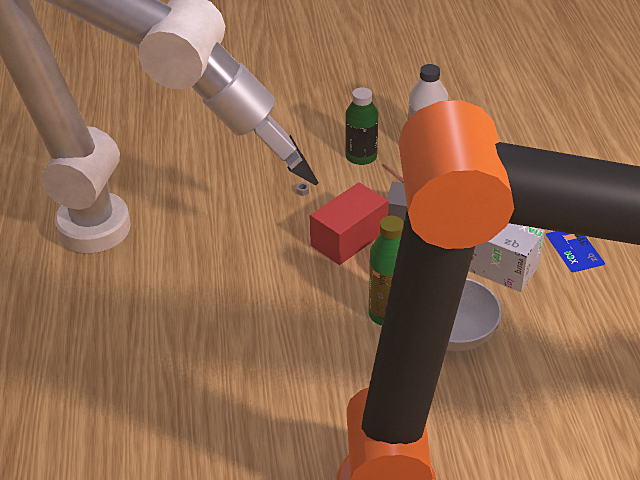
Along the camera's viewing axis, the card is 1.6 metres out.
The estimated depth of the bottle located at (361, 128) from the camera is 1.7 metres.
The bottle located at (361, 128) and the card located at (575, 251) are 0.4 metres apart.
